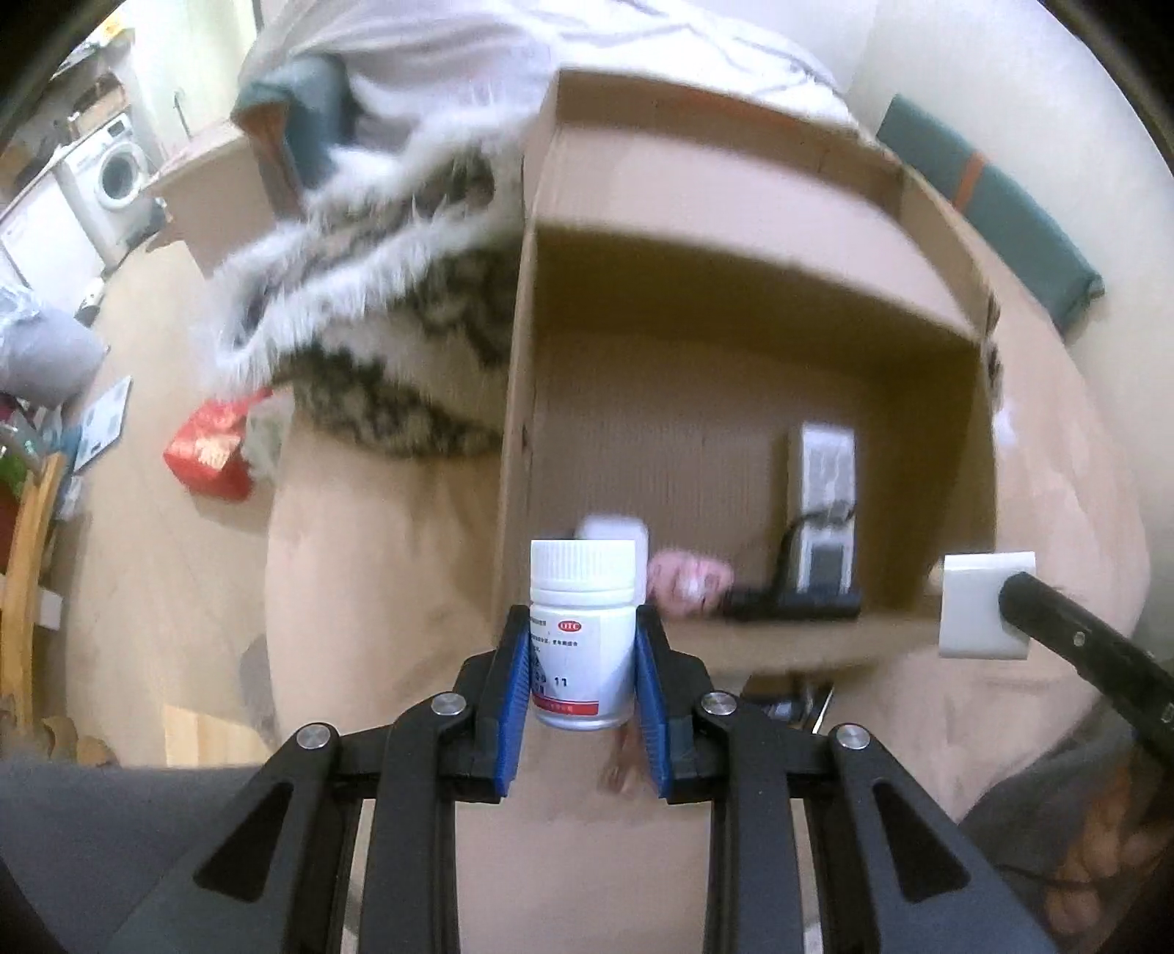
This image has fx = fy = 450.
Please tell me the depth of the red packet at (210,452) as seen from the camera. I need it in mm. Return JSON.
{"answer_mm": 646}
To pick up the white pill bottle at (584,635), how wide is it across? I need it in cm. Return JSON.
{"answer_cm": 2.6}
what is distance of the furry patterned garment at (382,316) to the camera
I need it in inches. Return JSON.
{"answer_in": 8.9}
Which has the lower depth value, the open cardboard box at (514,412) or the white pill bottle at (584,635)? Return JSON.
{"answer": "white pill bottle"}
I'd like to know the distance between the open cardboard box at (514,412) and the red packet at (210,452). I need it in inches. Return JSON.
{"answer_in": 33.0}
